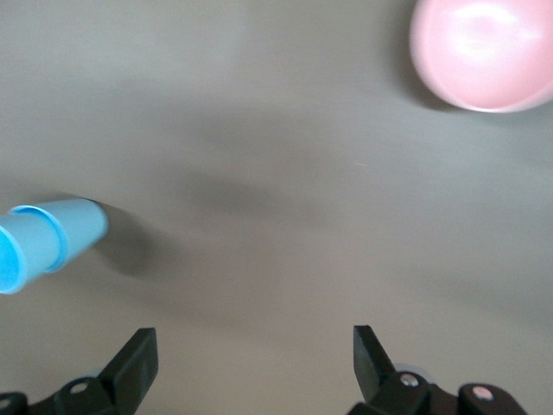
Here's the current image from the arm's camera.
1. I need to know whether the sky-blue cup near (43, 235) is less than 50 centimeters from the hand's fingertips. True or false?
True
